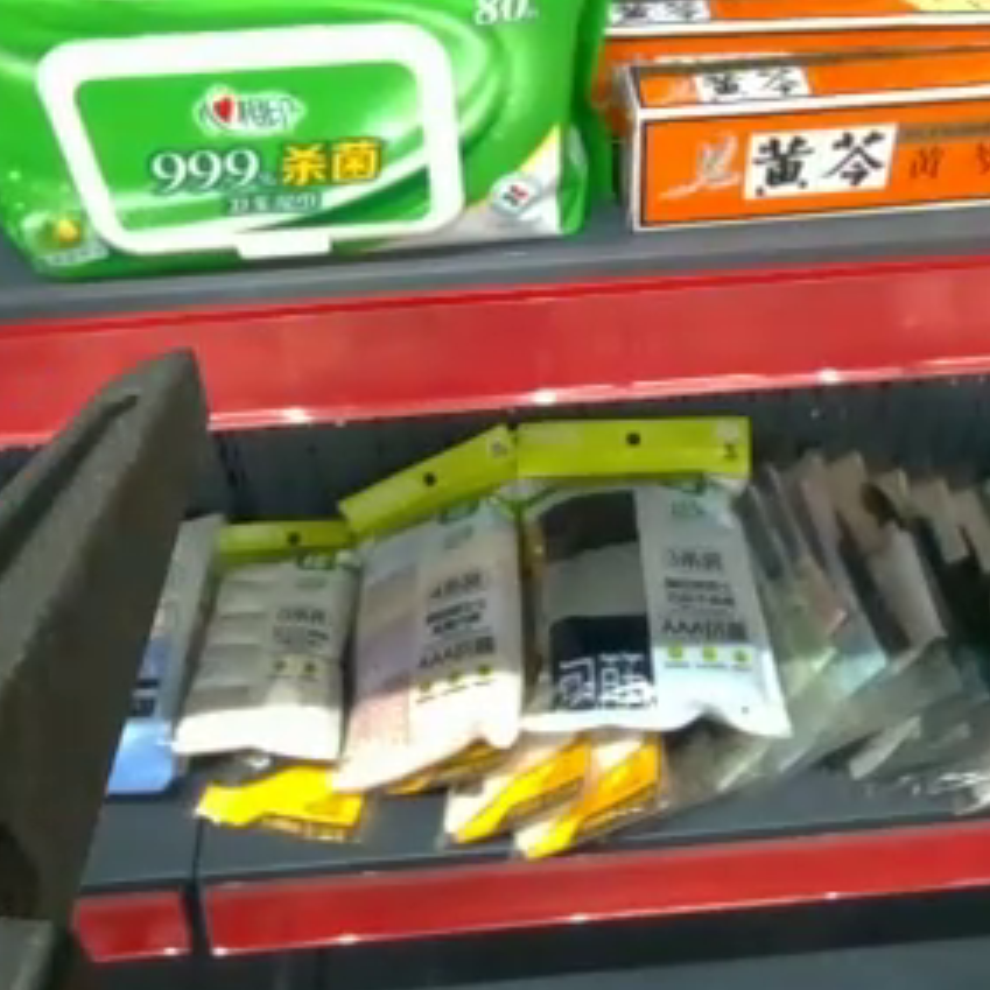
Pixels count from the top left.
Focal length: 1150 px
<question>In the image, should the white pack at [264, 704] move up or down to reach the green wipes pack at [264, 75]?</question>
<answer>up</answer>
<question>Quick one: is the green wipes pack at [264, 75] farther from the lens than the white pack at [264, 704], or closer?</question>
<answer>closer</answer>
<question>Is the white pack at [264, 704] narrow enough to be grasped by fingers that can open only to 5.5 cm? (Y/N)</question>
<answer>N</answer>
